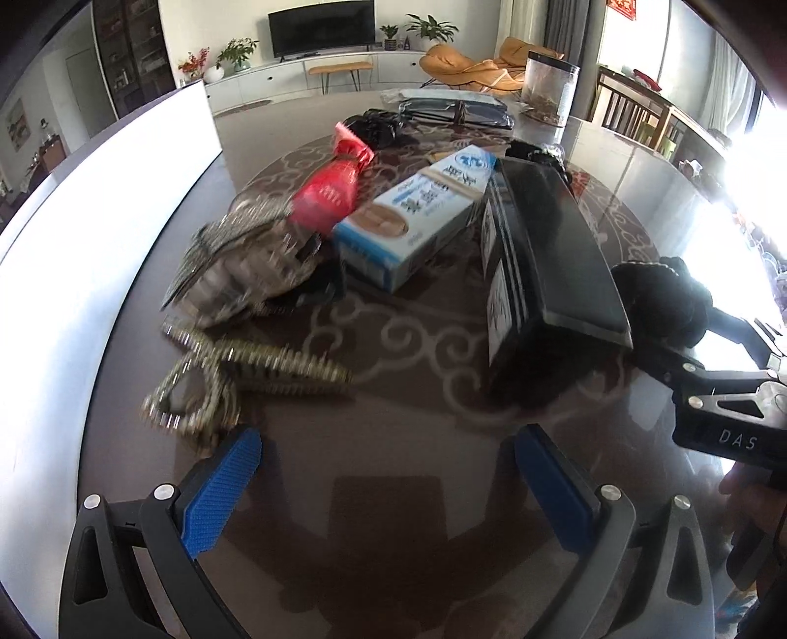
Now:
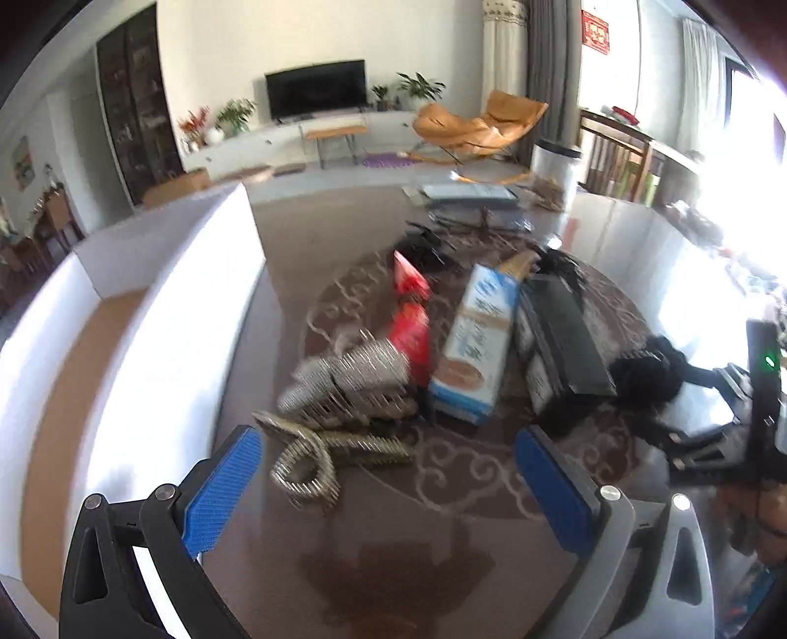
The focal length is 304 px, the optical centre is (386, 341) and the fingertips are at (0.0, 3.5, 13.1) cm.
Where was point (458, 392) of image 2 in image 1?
[367, 237]
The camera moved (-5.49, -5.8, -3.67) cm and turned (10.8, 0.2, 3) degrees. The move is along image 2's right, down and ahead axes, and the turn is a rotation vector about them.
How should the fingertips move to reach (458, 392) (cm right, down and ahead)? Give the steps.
Same point in image 1: (367, 237)
Lens distortion: small
Corrected for the turn = (367, 237) rotated by (-10.8, -0.2, -3) degrees = (363, 299)
Shift in x = 363 - 458 = -95 px
Pixels from centre = 363 - 386 = -23 px
Depth = (focal length * move right - pixels from centre * move ahead) / shift = (304 * (-5.49) - (-23) * (-3.67)) / (-95) = (-1668.96 - 84.41) / (-95) = -1753.37 / (-95) = 18.5 cm
Right of the camera: about 4.5 cm
Down from the camera: about 3.2 cm
Offset = (right, down, depth) - fingertips = (4.5, 3.2, 18.5) - (0.0, 3.5, 13.1) = (4.5, -0.3, 5.4) cm
Is that point where the fingertips would close? no
